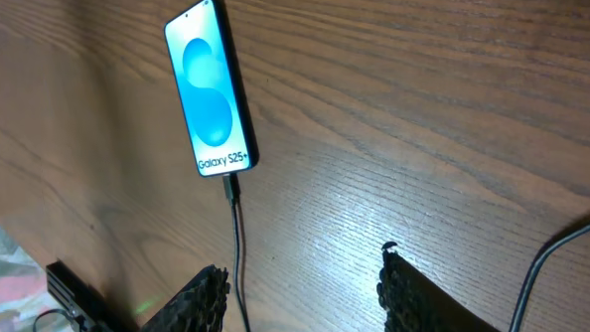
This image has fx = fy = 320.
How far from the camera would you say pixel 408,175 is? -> Close to 8.9 inches.
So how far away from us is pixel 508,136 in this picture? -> Around 7.5 inches.
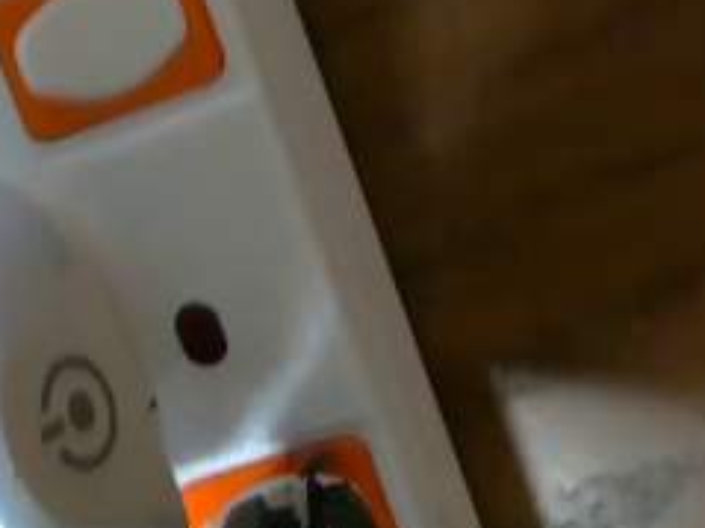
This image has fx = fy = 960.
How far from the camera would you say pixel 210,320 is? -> Close to 3.8 inches.
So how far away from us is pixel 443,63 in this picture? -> Around 4.1 inches.
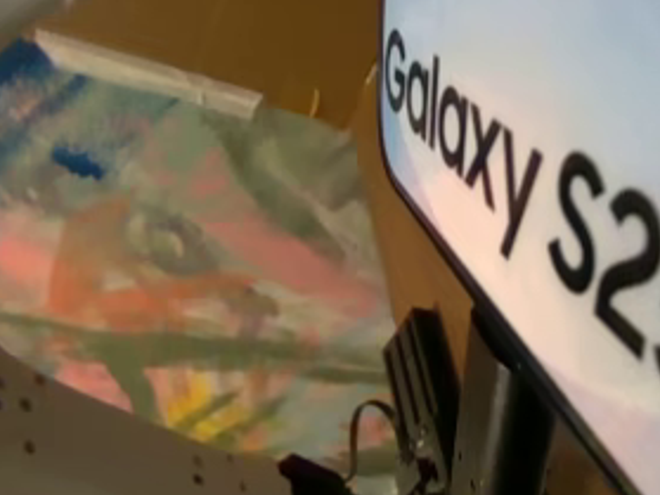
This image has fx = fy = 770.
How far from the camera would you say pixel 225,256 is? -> Close to 43.4 inches.
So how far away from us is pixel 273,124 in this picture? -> Around 37.7 inches.
